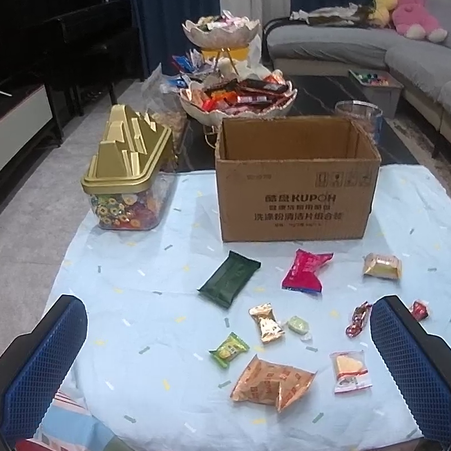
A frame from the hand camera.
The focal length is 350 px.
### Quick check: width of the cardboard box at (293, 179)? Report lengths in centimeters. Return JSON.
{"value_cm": 22.7}

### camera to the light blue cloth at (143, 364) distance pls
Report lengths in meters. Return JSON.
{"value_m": 0.380}

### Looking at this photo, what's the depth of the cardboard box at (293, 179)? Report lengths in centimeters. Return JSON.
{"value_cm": 46.7}

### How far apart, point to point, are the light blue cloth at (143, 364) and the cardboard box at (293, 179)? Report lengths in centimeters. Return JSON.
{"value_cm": 31.1}

